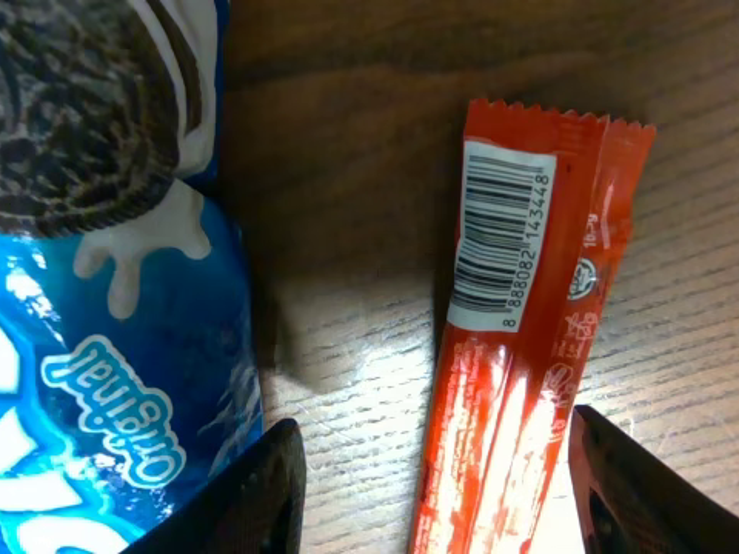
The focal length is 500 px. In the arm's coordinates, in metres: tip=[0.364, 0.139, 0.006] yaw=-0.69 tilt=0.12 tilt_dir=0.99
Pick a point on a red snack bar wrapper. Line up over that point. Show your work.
Red snack bar wrapper: pixel (555, 162)
Spot straight below the gripper: (425, 423)
Offset right in the image ≈ 0.022 m
Offset up in the image ≈ 0.054 m
Image right, in the arm's axes = (cos(yaw), sin(yaw)) = (cos(-0.69), sin(-0.69)) = (0.771, -0.637)
Image up, in the arm's axes = (-sin(yaw), cos(yaw)) = (0.637, 0.771)
Move = offset right × image right + offset up × image up = 0.022 × (0.771, -0.637) + 0.054 × (0.637, 0.771) = (0.051, 0.028) m
New position = tip + move = (0.364, 0.139) + (0.051, 0.028) = (0.415, 0.167) m
Distance to move = √(0.051² + 0.028²) = 0.058 m
Lined up before moving (within 0.02 m)? 0.058 ≥ 0.02, so no
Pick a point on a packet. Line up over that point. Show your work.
Packet: pixel (96, 362)
Spot straight below the gripper: (425, 423)
Offset right in the image ≈ -0.045 m
Offset up in the image ≈ 0.029 m
Image right, in the arm's axes = (cos(yaw), sin(yaw)) = (cos(-0.69), sin(-0.69)) = (0.771, -0.637)
Image up, in the arm's axes = (-sin(yaw), cos(yaw)) = (0.637, 0.771)
Move = offset right × image right + offset up × image up = -0.045 × (0.771, -0.637) + 0.029 × (0.637, 0.771) = (-0.016, 0.051) m
New position = tip + move = (0.364, 0.139) + (-0.016, 0.051) = (0.348, 0.190) m
Distance to move = √((-0.016)² + 0.051²) = 0.053 m
Lined up before moving (within 0.02 m)? 0.053 ≥ 0.02, so no
